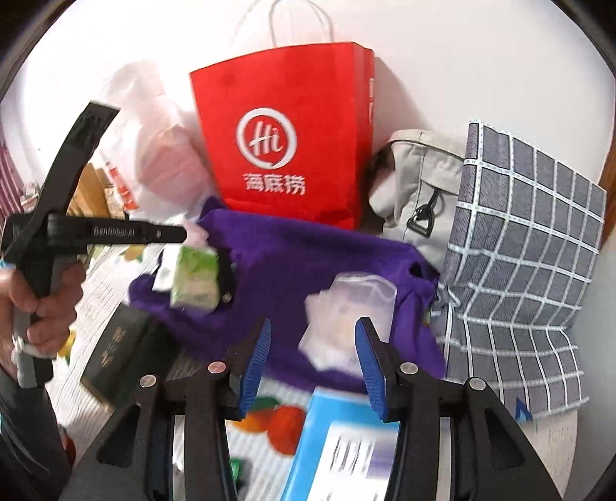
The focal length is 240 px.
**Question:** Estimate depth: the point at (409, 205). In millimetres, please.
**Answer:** 275 millimetres

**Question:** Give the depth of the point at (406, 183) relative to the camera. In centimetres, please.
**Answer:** 26.3 centimetres

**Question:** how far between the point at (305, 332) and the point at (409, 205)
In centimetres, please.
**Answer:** 19.7 centimetres

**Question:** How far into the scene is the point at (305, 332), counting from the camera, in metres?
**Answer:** 0.242 metres

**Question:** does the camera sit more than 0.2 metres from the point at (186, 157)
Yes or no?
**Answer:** yes

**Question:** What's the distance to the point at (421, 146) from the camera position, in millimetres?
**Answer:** 220 millimetres

